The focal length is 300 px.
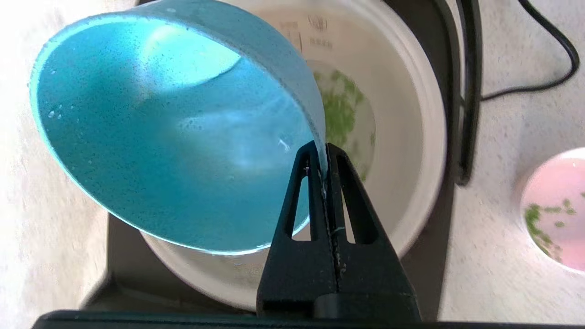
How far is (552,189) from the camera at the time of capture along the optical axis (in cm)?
30.4

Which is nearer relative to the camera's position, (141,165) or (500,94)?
(141,165)

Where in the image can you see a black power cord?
(575, 60)

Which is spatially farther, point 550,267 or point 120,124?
point 550,267

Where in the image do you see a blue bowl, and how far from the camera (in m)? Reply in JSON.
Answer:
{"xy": [169, 133], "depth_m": 0.151}

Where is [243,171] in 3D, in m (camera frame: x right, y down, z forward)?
(-0.027, 0.003, 0.160)

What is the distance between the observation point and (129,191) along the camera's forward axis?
0.135 meters

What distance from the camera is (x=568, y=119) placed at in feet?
0.998

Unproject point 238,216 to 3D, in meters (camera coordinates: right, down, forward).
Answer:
(-0.028, 0.025, 0.148)

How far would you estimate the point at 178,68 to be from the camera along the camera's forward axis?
0.138 metres

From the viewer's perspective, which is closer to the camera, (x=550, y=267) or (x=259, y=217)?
(x=259, y=217)

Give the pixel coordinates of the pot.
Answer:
(412, 137)

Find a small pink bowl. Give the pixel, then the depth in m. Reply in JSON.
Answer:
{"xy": [555, 210], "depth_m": 0.305}

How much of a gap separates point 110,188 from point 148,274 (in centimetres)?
11.8

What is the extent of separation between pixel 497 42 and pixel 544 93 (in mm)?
72

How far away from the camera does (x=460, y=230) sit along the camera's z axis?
0.330 metres

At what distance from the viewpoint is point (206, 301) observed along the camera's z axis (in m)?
0.208

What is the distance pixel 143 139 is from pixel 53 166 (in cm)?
41.6

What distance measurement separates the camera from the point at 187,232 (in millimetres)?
141

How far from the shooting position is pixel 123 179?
13.4 centimetres

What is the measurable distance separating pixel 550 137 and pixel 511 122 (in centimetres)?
4.1
